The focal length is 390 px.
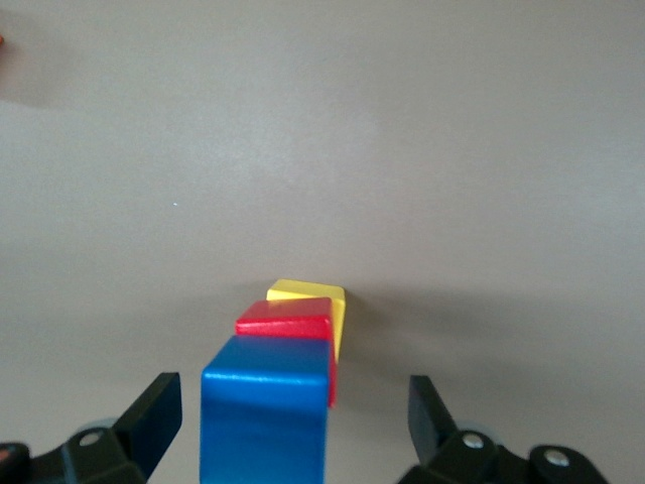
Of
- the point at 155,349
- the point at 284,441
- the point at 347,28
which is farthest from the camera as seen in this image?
the point at 155,349

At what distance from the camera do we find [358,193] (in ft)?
0.955

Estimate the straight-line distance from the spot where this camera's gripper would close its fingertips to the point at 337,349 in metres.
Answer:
0.109

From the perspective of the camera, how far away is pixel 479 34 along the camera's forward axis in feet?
0.921

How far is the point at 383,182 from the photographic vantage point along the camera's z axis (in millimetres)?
290

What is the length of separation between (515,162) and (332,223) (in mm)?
142

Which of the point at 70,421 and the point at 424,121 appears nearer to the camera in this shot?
the point at 424,121

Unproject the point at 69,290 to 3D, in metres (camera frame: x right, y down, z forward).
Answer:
(-0.202, 0.037, 0.305)

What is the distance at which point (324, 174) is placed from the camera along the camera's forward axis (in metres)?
0.291

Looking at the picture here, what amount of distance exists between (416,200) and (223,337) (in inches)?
7.12

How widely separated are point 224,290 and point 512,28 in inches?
11.31

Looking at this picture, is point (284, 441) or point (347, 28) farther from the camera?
point (347, 28)

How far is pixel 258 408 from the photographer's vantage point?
149 millimetres

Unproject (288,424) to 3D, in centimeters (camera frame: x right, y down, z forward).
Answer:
(-1.4, 6.9, 14.9)

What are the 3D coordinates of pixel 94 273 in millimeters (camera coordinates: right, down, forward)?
(-181, 24, 303)

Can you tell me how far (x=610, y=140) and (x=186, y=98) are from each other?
1.030 feet

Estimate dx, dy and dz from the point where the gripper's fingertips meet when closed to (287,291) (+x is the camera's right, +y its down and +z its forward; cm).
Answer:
(-1.3, -2.9, 8.8)

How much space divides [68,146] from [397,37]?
26.3cm

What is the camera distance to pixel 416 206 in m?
0.290

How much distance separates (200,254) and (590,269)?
29.4cm

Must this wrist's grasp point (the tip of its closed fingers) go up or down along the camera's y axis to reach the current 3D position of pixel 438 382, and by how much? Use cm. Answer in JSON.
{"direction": "down", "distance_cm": 4.7}

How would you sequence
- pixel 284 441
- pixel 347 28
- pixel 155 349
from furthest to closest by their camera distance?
1. pixel 155 349
2. pixel 347 28
3. pixel 284 441

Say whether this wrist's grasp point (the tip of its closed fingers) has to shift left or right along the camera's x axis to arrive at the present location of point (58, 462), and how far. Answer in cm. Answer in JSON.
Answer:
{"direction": "left", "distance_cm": 5.9}

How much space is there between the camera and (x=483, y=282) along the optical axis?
0.292m

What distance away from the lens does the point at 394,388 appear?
0.299 metres

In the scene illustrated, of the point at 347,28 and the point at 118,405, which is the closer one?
the point at 347,28

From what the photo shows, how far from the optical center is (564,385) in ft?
0.965
